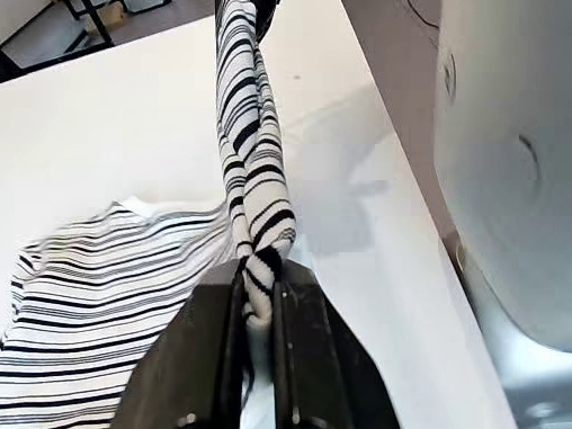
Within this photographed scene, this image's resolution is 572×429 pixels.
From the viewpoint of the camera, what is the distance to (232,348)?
0.197ft

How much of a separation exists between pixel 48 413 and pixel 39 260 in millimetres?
143

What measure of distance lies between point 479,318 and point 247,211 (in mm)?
167

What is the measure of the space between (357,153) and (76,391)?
282mm

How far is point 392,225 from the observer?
257 mm

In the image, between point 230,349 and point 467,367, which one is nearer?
point 230,349

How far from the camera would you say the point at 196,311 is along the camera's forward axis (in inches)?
2.67

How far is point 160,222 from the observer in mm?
285

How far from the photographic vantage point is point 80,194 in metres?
0.360

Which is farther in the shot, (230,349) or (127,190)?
(127,190)

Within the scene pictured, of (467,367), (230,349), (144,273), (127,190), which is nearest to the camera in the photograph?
(230,349)

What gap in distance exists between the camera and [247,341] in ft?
0.244

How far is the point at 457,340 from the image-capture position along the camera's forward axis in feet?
0.629

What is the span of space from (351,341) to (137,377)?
3.9 centimetres

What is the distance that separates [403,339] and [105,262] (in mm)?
231

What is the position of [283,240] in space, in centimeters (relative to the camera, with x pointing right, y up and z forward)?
(-0.1, -0.7, 8.8)

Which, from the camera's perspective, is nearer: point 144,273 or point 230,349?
point 230,349

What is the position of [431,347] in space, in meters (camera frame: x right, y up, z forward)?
(0.084, -0.076, 0.192)

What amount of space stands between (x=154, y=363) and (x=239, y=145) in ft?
0.282

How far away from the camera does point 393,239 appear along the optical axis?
24.8 centimetres

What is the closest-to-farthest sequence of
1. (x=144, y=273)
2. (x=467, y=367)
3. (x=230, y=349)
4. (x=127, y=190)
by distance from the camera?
(x=230, y=349), (x=467, y=367), (x=144, y=273), (x=127, y=190)

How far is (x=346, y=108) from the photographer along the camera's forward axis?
0.374m

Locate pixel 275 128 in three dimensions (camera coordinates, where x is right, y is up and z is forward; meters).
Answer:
(-0.004, 0.030, 0.126)
